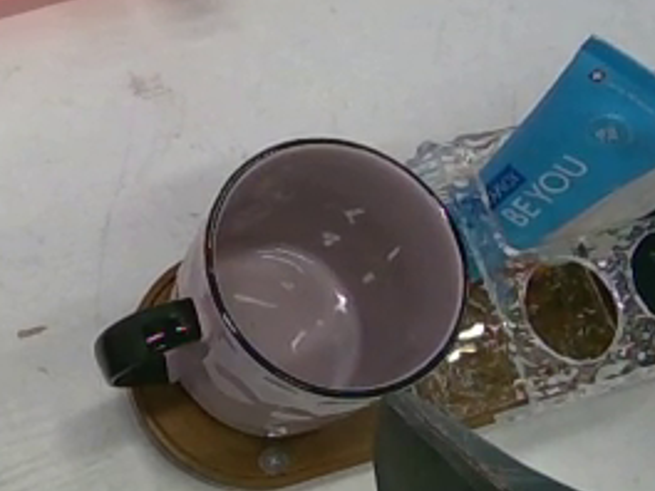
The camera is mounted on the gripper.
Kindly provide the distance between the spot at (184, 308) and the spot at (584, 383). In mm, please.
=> 138 millimeters
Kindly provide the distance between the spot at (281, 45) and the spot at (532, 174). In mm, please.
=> 186 millimeters
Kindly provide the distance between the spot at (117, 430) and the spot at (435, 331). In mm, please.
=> 139 millimeters
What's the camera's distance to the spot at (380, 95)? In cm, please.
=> 49.0 centimeters
